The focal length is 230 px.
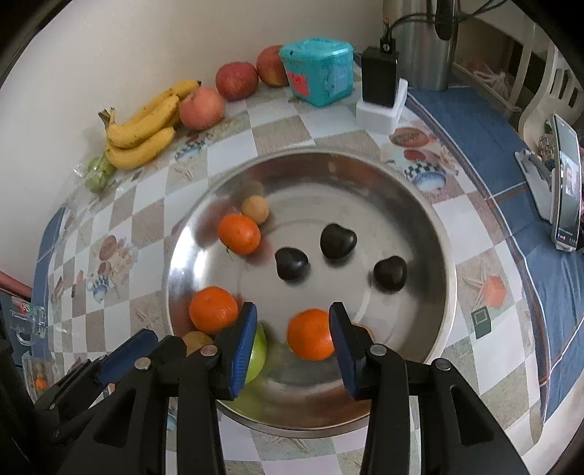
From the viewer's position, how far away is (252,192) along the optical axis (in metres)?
0.207

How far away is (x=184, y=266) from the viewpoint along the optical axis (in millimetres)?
186

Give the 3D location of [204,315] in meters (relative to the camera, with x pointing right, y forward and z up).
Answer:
(-0.064, 0.154, -0.048)

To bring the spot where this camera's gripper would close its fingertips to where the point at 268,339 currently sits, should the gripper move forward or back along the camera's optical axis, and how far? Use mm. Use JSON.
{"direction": "forward", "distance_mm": 40}

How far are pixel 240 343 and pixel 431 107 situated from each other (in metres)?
0.356

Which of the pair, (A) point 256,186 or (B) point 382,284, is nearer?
(B) point 382,284

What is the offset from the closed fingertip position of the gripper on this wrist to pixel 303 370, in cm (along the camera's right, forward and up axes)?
(0.8, 2.5, -5.5)

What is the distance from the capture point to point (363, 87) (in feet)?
0.611

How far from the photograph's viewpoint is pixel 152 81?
0.276 meters

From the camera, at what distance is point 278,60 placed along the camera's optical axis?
0.827 feet

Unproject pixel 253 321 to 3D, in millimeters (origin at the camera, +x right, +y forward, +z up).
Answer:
(-19, 108, -35)

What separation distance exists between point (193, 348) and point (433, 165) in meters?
0.280

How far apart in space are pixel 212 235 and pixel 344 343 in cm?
16.1

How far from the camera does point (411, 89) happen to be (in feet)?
0.806

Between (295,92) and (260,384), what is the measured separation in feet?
1.155

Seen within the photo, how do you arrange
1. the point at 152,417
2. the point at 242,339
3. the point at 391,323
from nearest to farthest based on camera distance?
1. the point at 152,417
2. the point at 242,339
3. the point at 391,323

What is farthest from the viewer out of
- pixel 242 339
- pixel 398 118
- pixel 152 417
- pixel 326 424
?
pixel 398 118

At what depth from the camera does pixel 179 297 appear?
0.572ft

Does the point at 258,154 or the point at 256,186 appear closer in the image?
the point at 256,186

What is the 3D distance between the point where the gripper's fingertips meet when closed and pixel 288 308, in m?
0.046

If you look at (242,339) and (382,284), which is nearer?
(242,339)

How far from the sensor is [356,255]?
17.8 cm

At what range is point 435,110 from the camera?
0.220 m

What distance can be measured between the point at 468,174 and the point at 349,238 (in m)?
0.170

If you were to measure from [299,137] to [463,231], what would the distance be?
0.666ft

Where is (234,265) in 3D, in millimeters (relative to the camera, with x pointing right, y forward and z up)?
(-51, 197, -13)

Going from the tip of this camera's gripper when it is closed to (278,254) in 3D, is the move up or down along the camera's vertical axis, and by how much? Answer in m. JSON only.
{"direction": "up", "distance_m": 0.034}
